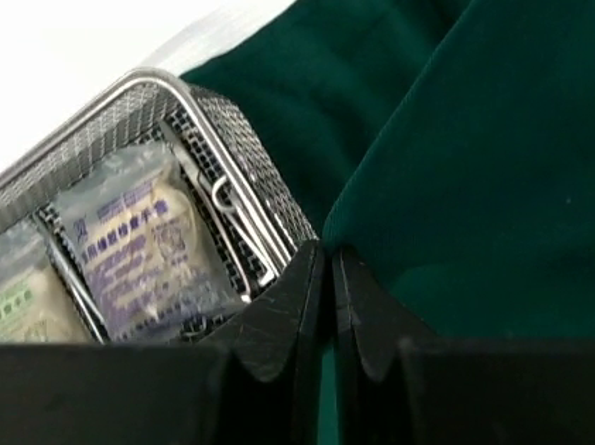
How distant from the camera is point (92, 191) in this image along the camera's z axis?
13.41 inches

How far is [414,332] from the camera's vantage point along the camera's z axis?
3.33 inches

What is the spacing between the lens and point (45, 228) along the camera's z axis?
0.36m

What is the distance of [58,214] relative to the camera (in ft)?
1.17

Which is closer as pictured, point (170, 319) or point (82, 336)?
point (170, 319)

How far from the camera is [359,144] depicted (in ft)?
0.96

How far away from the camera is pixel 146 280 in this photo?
32.3cm

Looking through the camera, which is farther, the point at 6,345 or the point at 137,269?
the point at 137,269

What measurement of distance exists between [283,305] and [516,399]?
0.226 ft

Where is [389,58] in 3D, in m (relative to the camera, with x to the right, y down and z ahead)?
(0.048, -0.085, 0.281)

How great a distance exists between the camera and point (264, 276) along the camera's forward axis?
311 millimetres

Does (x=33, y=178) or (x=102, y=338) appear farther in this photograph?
(x=102, y=338)

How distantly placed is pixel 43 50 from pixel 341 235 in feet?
0.93

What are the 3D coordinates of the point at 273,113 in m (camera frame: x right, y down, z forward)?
(-0.013, -0.060, 0.304)

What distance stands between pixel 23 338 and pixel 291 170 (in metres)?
0.20

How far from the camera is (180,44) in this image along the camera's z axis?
12.45 inches

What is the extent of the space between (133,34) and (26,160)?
0.10 m

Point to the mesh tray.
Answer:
(133, 91)
